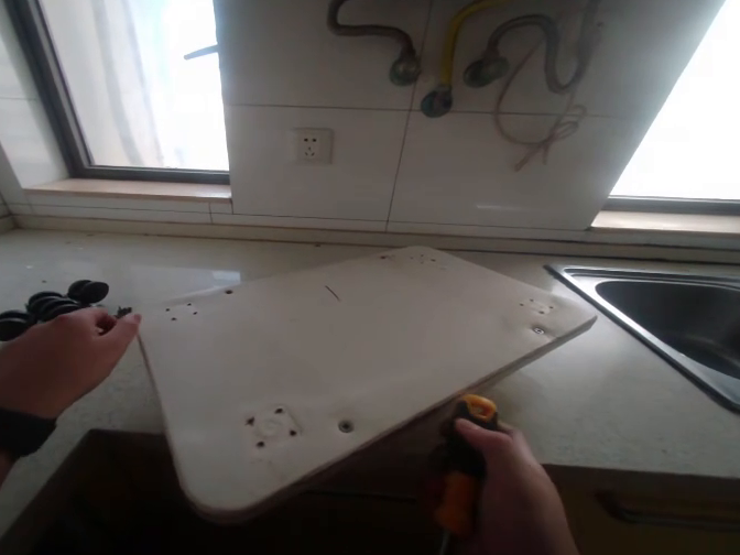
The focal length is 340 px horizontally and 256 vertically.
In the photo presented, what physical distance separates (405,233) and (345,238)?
0.144m

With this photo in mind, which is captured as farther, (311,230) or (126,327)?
(311,230)

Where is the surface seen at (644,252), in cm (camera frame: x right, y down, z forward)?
(65.8, -8.9, 96.0)

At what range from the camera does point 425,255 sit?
58.4 centimetres

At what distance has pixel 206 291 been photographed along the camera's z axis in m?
0.418

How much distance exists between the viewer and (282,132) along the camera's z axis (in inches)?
25.27

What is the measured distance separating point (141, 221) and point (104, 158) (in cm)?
37.5

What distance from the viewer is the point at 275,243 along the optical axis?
31.17 inches

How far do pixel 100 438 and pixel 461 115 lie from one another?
828mm

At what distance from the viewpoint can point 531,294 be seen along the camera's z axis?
1.647 ft

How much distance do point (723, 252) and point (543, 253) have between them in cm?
46.0

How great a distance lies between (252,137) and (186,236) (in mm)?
350

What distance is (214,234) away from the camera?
77.5cm

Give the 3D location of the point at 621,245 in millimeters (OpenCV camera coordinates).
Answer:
(599, -111, 942)

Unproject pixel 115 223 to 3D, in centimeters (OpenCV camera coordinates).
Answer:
(-62.9, -17.8, 75.1)

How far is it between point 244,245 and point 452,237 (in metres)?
0.503

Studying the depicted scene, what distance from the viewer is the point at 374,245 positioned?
2.703 feet

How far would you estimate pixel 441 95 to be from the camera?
1.965ft

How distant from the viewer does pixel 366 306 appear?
413mm
